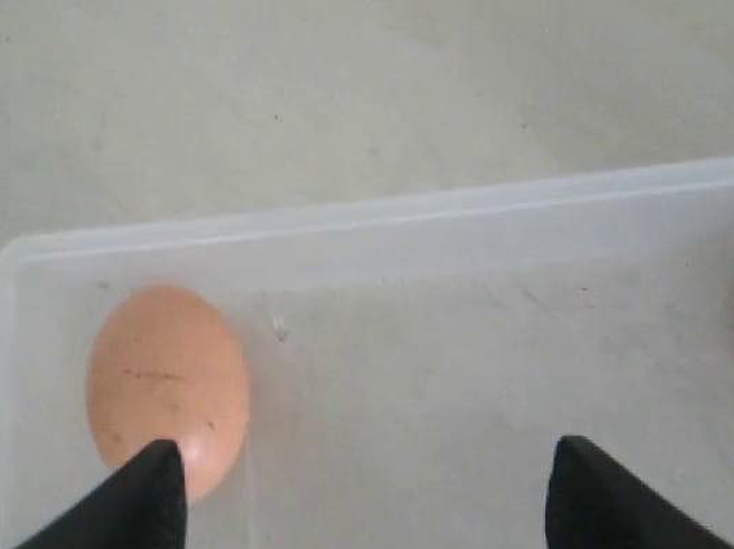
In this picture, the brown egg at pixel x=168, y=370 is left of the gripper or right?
left
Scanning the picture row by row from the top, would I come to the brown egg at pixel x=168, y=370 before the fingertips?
yes
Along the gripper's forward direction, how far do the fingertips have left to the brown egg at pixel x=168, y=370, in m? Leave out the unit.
0.053
